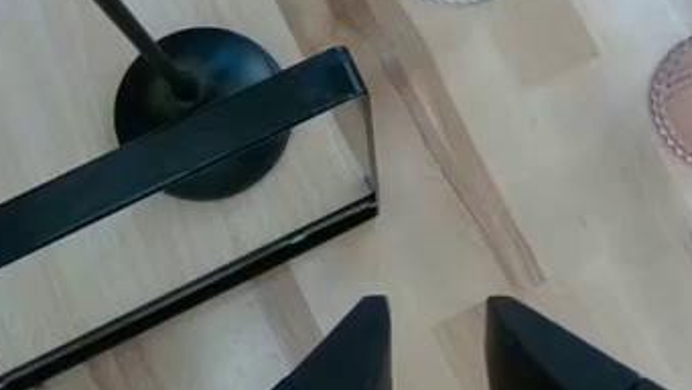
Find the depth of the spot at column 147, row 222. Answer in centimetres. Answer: 26.2 cm.
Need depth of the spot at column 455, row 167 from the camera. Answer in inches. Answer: 12.1 in.
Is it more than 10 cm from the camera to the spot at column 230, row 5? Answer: Yes.
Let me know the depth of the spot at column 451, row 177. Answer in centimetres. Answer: 30.7 cm.
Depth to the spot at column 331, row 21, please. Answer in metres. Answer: 0.325 m.
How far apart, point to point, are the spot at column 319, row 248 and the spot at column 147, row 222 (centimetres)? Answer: 7.8 cm.
